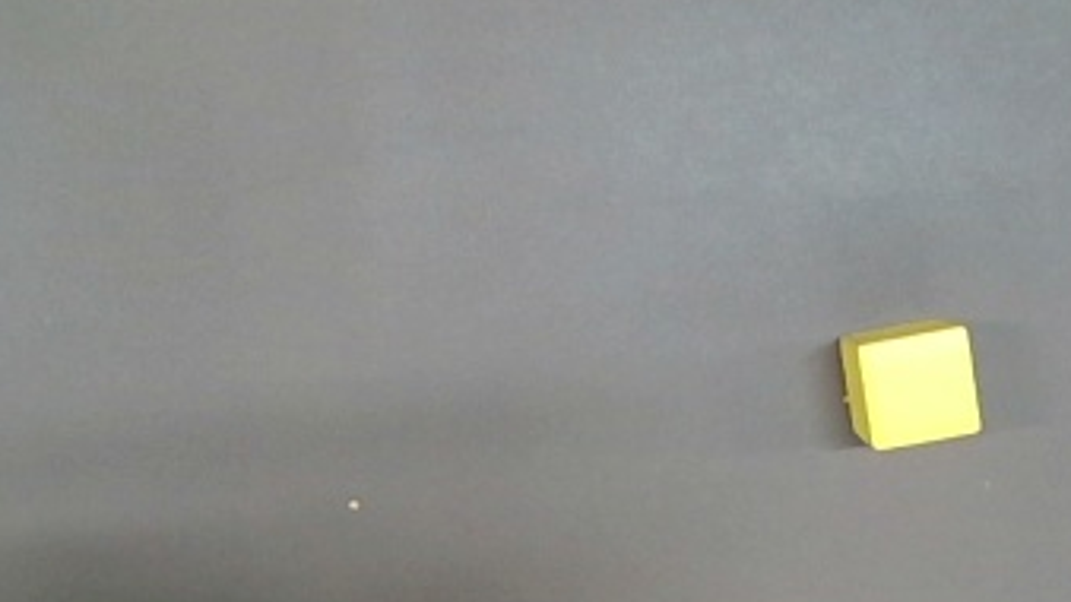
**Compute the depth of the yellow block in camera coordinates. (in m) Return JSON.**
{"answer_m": 0.55}

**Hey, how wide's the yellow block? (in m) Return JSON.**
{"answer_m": 0.06}

